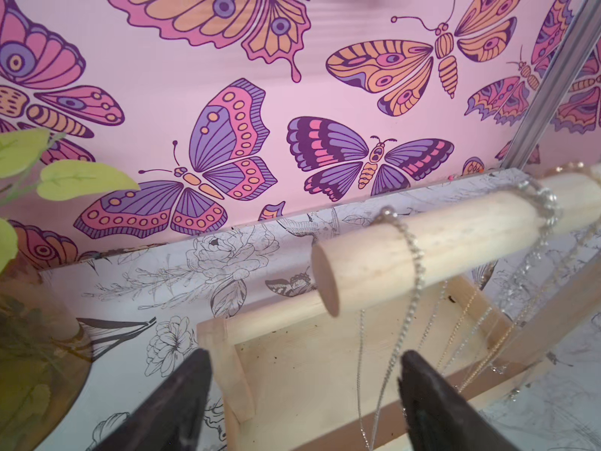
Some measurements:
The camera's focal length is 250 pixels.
- the amber vase L/R of the fingertips: Left.
- gripper-frame in-plane fingertip move to the jewelry display stand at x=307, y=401: Right by 0.1 cm, down by 17.4 cm.
- gripper approach offset of the jewelry display stand: 8.5 cm.
- TCP approach distance the amber vase: 10.2 cm.
